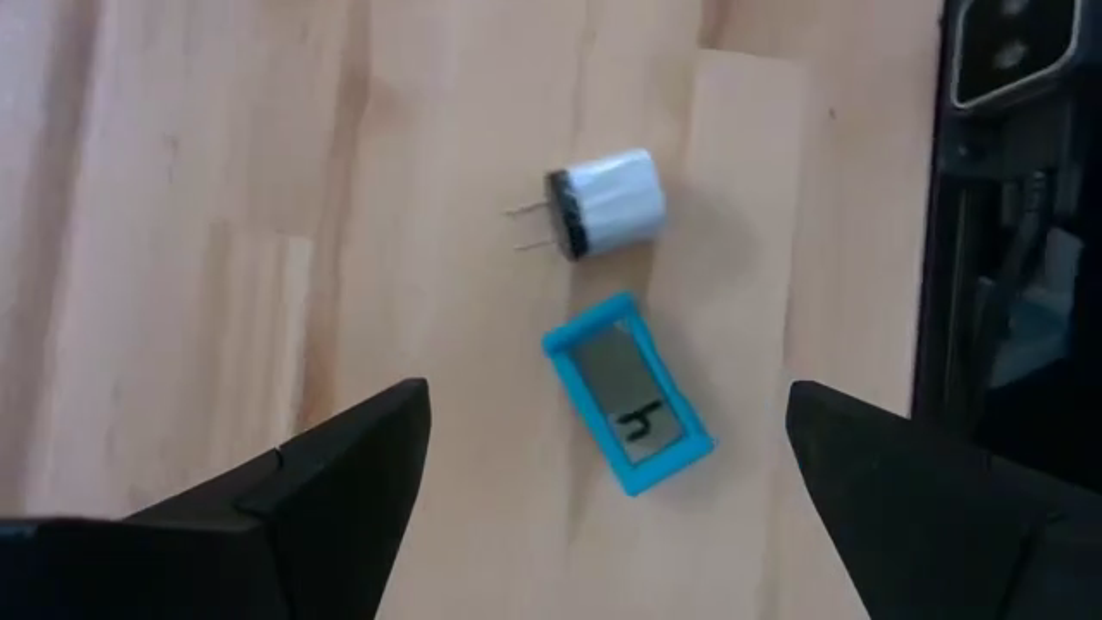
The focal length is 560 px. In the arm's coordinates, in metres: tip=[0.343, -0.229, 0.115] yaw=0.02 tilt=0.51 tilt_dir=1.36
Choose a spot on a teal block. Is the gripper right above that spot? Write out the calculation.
Teal block: pixel (629, 395)
Where the gripper would land: (551, 404)
Error right in the picture: about 0.026 m
Error up in the picture: about 0.003 m
Picture right, in the arm's axes = (cos(yaw), sin(yaw)) = (cos(0.02), sin(0.02)) = (1.000, 0.020)
Picture up, in the arm's axes = (-sin(yaw), cos(yaw)) = (-0.020, 1.000)
Move = error right * picture right + error up * picture up = 0.026 * (1.000, 0.020) + 0.003 * (-0.020, 1.000) = (0.026, 0.004) m
Goal = tip + move = (0.343, -0.229) + (0.026, 0.004) = (0.369, -0.225) m
Length of the move = sqrt(0.026^2 + 0.004^2) = 0.026 m
Lined up (within 0.02 m)? 0.026 >= 0.02, so no
